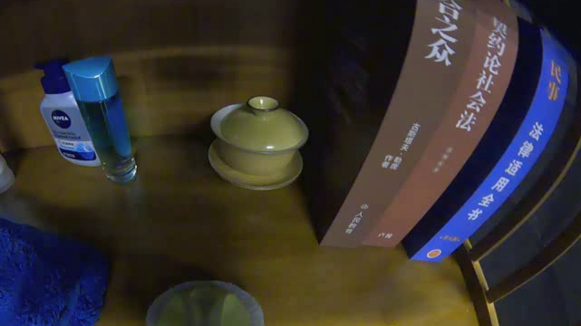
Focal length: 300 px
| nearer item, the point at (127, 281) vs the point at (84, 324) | the point at (84, 324) |
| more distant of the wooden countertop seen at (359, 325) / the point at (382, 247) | the point at (382, 247) |
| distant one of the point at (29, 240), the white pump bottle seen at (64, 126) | the white pump bottle seen at (64, 126) |
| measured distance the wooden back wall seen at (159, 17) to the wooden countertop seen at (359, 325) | 0.335 metres |
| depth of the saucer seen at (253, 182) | 0.262 metres |
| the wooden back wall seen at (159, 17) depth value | 0.229 metres |
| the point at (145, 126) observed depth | 0.305 metres |
